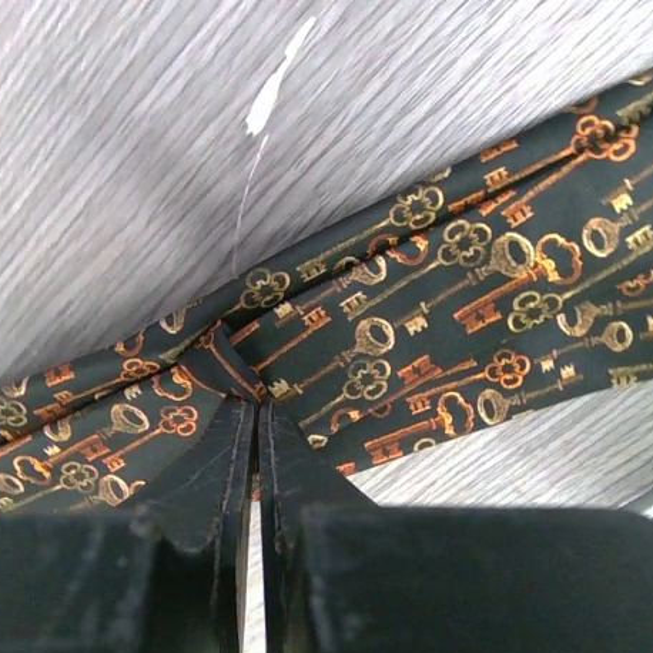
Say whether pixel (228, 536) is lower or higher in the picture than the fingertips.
lower
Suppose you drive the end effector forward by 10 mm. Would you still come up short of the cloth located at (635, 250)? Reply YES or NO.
YES
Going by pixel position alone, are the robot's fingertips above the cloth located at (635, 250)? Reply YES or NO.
NO
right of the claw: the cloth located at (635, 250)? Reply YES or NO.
YES
